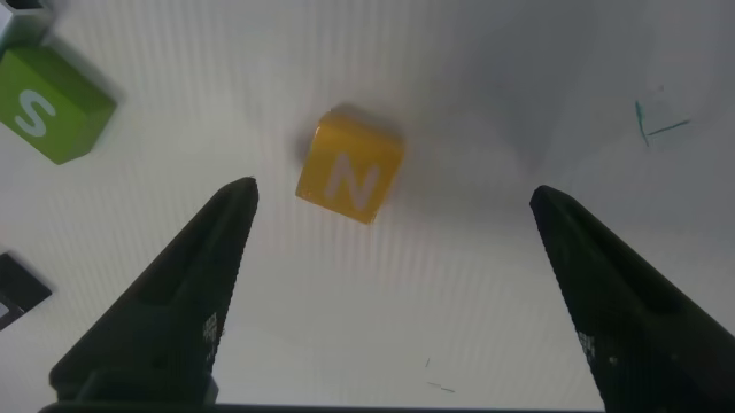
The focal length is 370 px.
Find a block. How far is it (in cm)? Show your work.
Position in the image: (356, 154)
Opposite edges: (332, 210), (367, 125)
Span in the image = √((367 - 332)² + (210 - 125)²) = 92 px
Real span ≈ 3.2 cm
Depth = focal length × real span / span in the image = 370 × 3.2 / 92 = 12.9 cm
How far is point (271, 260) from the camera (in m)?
0.165
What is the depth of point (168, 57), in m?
0.130
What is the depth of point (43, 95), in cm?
12.5
